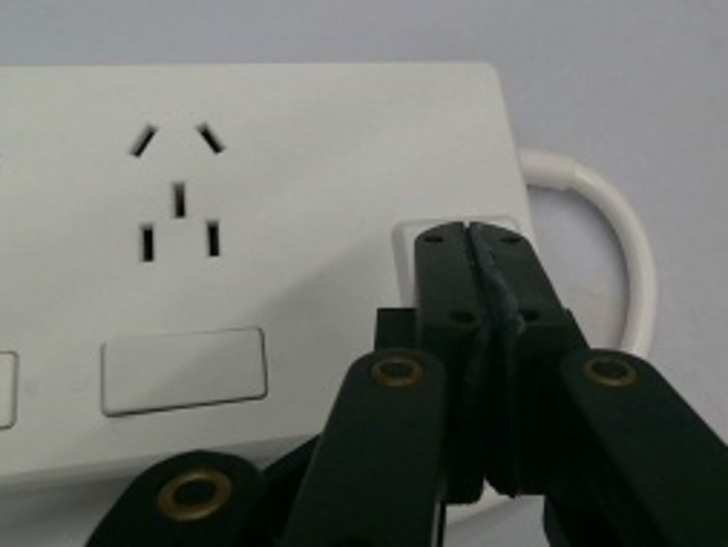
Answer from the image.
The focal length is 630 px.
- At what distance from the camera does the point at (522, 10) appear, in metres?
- approx. 0.187m
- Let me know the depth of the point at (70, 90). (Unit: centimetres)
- approx. 13.9cm
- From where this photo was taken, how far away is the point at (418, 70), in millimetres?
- approx. 150mm
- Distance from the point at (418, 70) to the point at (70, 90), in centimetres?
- approx. 7.7cm
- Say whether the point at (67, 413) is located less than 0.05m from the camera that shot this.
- no
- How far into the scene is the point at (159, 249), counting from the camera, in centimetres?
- approx. 13.0cm
